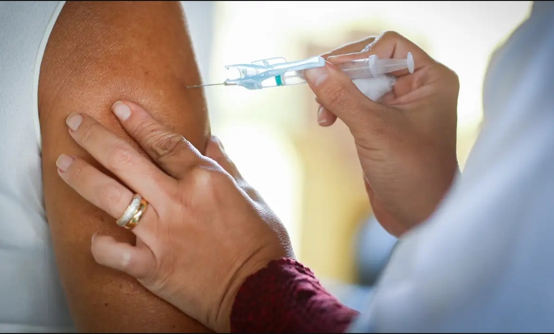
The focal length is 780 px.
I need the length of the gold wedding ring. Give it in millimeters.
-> 18 mm
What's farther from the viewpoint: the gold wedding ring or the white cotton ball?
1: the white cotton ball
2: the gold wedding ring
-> 1: the white cotton ball
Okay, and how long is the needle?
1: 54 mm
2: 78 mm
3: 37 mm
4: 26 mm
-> 4: 26 mm
